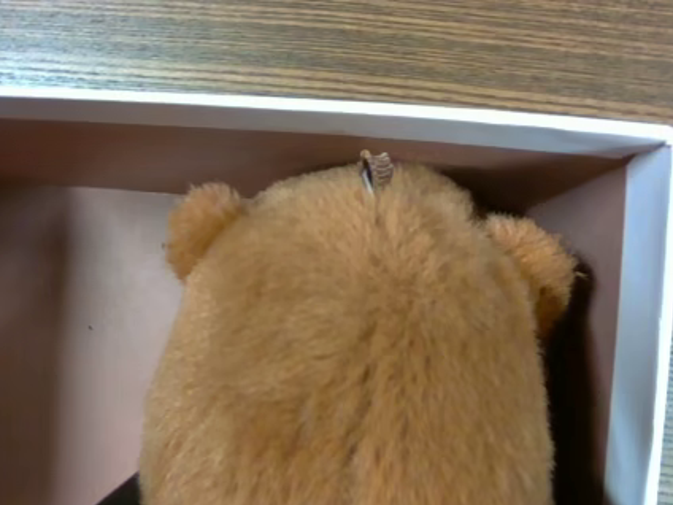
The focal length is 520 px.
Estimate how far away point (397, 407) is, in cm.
6.6
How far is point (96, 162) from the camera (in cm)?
12.3
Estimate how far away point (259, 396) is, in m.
0.067
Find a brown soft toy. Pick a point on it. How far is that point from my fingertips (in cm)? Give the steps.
Where the fingertips would meet: pixel (337, 473), depth ≈ 9.5 cm
Brown soft toy: pixel (348, 451), depth ≈ 6.4 cm
Forward = object depth - fingertip depth = 6.4 - 9.5 = -3.1 cm
Right of the fingertips ≈ 0.1 cm
Down from the fingertips ≈ -1.4 cm
Distance = sqrt(forward^2 + right^2 + down^2) = sqrt((-3.1)^2 + 0.1^2 + (-1.4)^2) = 3.4 cm
